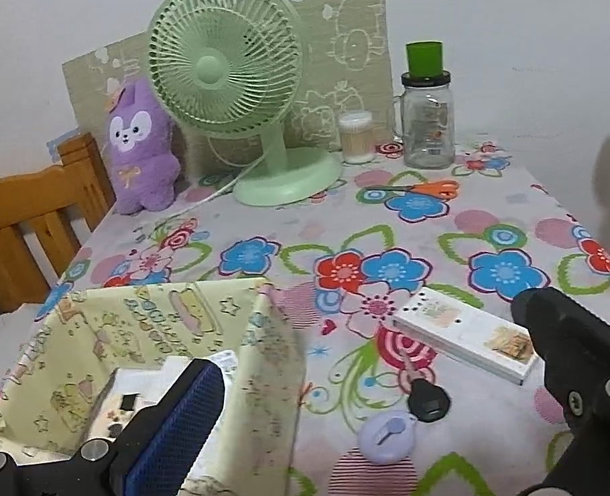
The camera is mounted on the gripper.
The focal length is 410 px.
[INFO] point (561, 314) camera depth: 7.9 cm
[INFO] point (560, 389) camera depth: 6.8 cm
[INFO] extra depth of point (228, 106) over point (100, 386): 15.2 cm
[INFO] point (90, 425) observed depth: 30.6 cm
[INFO] farther target (point (512, 307), point (527, 398)): Point (512, 307)
